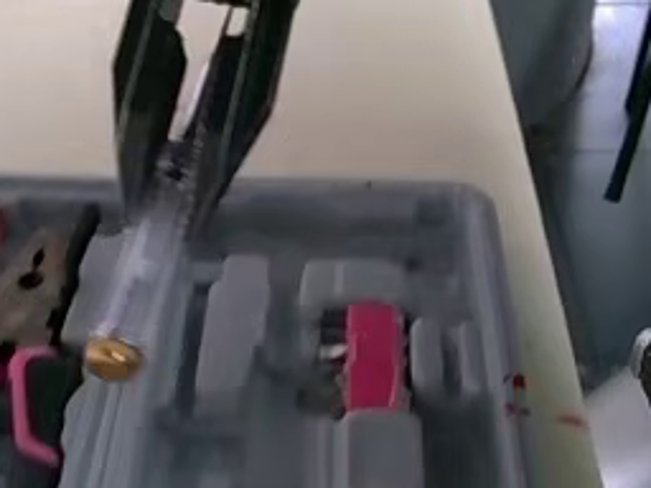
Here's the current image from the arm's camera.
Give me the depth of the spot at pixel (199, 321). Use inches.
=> 12.5in.
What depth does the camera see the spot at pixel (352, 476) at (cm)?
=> 27.0cm.
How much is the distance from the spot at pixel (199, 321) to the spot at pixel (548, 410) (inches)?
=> 4.3in.
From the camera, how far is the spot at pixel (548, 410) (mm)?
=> 312mm.
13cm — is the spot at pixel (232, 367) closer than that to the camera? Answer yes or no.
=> No.
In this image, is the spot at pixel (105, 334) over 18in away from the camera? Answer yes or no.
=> No.
